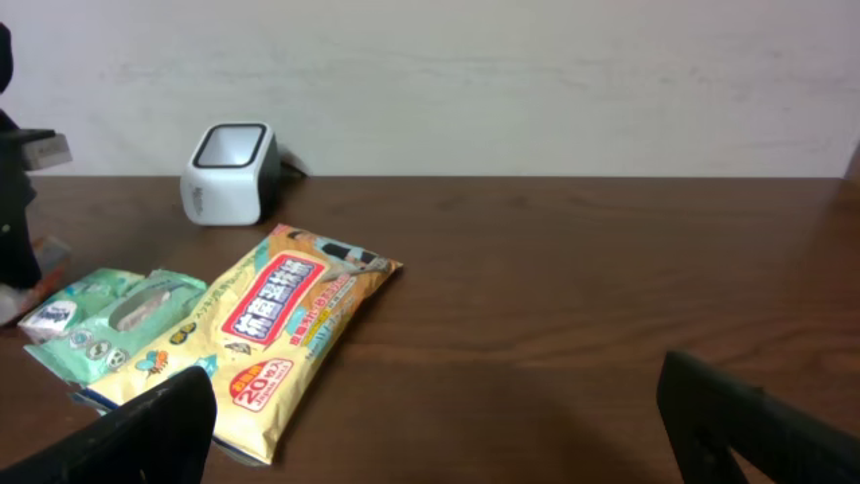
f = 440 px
**Question:** Looking at this frame, how far are the fingertips from the packet at (94, 348)?
**Answer:** about 304 mm

